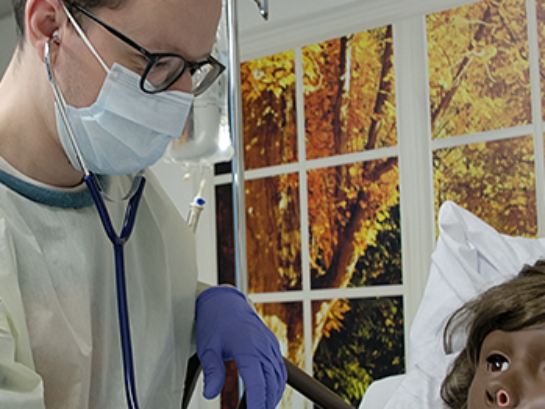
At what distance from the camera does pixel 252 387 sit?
1.34 metres

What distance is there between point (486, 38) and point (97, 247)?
1287 millimetres

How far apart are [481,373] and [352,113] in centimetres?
130

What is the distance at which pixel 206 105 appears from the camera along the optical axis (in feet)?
6.51

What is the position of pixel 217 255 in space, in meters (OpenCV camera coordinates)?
(-0.17, 0.16, 2.63)

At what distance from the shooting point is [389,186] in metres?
2.25

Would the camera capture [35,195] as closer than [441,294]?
Yes

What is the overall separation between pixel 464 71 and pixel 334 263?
596 millimetres

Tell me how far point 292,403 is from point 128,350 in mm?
1407

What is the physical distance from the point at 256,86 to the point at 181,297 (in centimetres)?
130

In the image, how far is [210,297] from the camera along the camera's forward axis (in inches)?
56.2

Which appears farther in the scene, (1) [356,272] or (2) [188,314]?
(1) [356,272]

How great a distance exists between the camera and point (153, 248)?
1.30 meters

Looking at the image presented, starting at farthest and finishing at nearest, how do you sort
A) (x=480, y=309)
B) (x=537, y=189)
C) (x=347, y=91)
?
1. (x=347, y=91)
2. (x=537, y=189)
3. (x=480, y=309)

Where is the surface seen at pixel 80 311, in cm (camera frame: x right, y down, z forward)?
(-25, 14, 110)

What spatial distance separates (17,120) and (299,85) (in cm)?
144

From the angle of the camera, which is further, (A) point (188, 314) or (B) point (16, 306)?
(A) point (188, 314)

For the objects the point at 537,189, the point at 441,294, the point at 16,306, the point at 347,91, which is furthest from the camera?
the point at 347,91

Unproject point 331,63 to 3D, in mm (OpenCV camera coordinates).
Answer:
(158, -384, 2396)

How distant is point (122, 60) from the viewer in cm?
105

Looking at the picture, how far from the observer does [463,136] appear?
213 centimetres

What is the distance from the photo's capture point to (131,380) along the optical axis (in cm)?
106

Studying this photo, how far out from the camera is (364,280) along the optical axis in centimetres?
229
